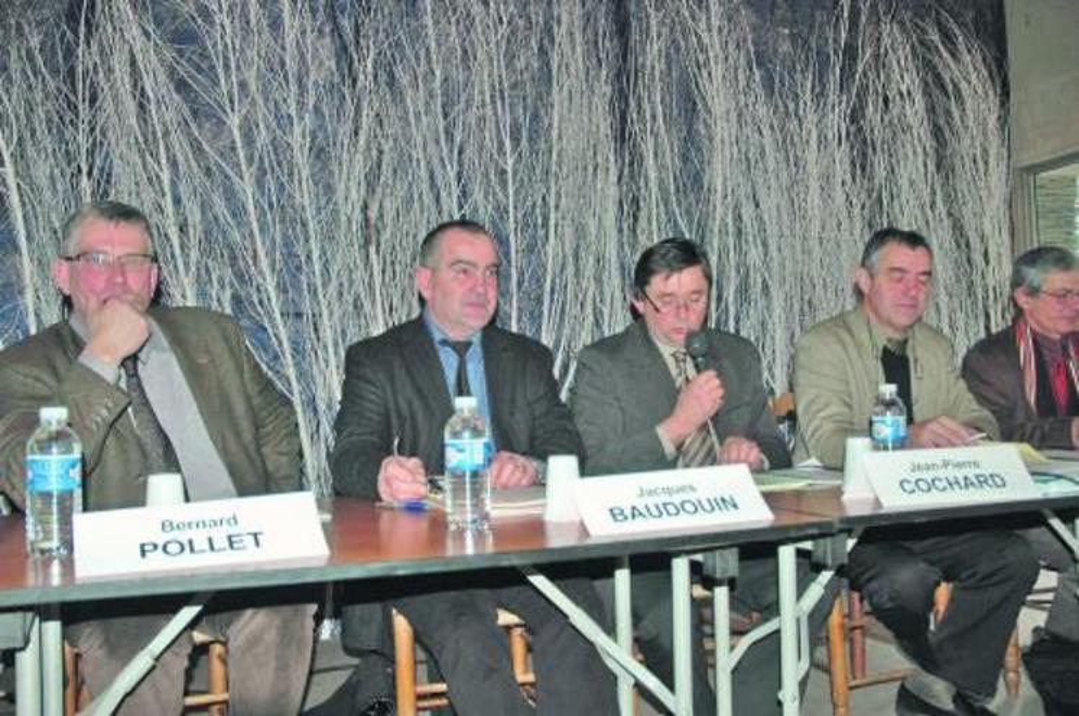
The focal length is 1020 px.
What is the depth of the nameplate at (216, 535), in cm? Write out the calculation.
Edges: (73, 545), (322, 524)
Physical span ≈ 37.4 cm
Span in the image = √((322 - 73)² + (545 - 524)²) = 250 px
Distance = focal length × physical span / span in the image = 1020 × 37.4 / 250 = 152.6 cm
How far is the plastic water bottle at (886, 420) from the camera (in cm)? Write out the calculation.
Edges: (889, 383), (888, 450)
Physical span ≈ 16.0 cm
Span in the image = √((889 - 888)² + (450 - 383)²) = 67 px
Distance = focal length × physical span / span in the image = 1020 × 16.0 / 67 = 243.6 cm
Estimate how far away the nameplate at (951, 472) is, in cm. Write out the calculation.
Edges: (867, 481), (1029, 471)
Physical span ≈ 32.6 cm
Span in the image = √((1029 - 867)² + (481 - 471)²) = 162 px
Distance = focal length × physical span / span in the image = 1020 × 32.6 / 162 = 205.3 cm
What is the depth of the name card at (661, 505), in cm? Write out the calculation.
Edges: (576, 508), (761, 494)
Physical span ≈ 32.6 cm
Span in the image = √((761 - 576)² + (508 - 494)²) = 186 px
Distance = focal length × physical span / span in the image = 1020 × 32.6 / 186 = 178.8 cm
